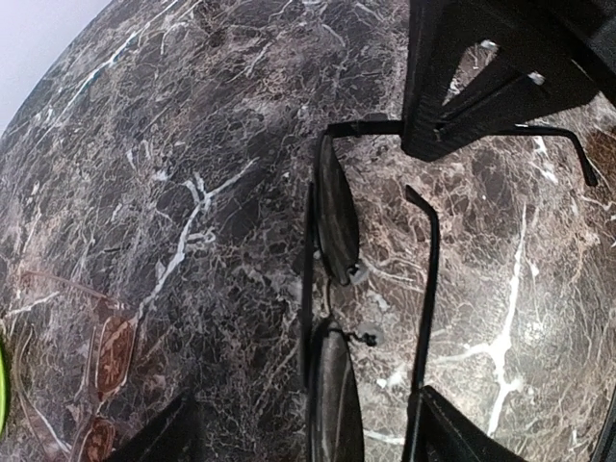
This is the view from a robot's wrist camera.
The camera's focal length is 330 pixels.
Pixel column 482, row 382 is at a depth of 0.163 m.
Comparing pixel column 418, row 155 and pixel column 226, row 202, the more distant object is pixel column 226, row 202.
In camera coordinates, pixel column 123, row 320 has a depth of 0.205 m.
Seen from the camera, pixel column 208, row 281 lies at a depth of 0.207 m.
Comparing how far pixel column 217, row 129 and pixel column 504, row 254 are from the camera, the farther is pixel column 217, row 129.
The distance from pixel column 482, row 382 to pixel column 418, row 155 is 0.140 m.
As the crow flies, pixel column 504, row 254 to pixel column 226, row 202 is 0.190 m.
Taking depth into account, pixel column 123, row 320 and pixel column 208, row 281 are 0.072 m apart.
